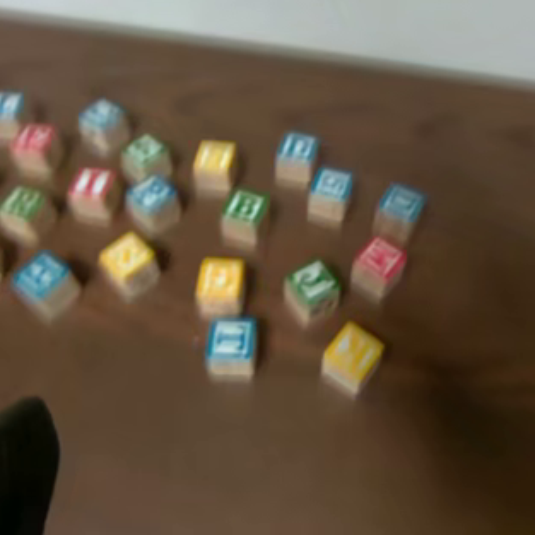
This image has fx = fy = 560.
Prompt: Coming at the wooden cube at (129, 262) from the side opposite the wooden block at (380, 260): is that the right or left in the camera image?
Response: left

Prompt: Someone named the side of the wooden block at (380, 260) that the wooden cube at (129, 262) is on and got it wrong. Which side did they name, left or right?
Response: right

